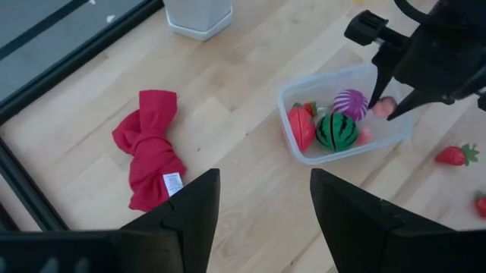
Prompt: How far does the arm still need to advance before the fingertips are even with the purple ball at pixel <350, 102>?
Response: ~287 mm.

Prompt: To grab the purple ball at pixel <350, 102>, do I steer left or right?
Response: Right.

